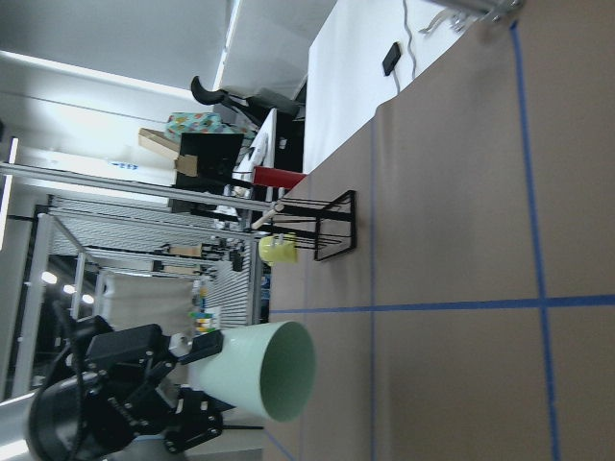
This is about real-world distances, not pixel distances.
Query: So how far is pixel x=602, y=420 from pixel x=203, y=153? Reply in plain English.
Result: distance from pixel x=602, y=420 to pixel x=203, y=153 is roughly 86.2 inches
Query: What's the camera's distance to pixel x=325, y=117? Reply in plain English.
Result: Pixel x=325, y=117 has a depth from the camera of 61.1 inches.
Query: Looking at this photo, what's the depth of pixel x=203, y=153? Reply in plain English.
Result: The depth of pixel x=203, y=153 is 92.3 inches.
Query: How far is pixel x=602, y=420 from where the picture was taken? Reply in plain English.
Result: The estimated depth of pixel x=602, y=420 from the camera is 15.6 inches.
